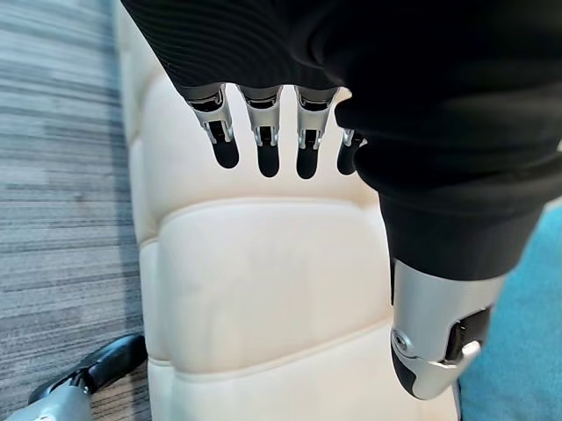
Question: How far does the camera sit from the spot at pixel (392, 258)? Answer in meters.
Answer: Depth: 0.067m.

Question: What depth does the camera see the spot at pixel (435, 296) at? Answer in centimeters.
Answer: I'd say 6.1cm.

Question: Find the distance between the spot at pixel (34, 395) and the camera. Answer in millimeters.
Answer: About 437mm from the camera.

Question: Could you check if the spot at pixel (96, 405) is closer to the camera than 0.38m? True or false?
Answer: False

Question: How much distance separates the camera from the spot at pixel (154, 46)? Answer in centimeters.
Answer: Roughly 7.5cm.

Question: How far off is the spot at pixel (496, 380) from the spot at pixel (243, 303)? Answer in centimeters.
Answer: Approximately 39.9cm.

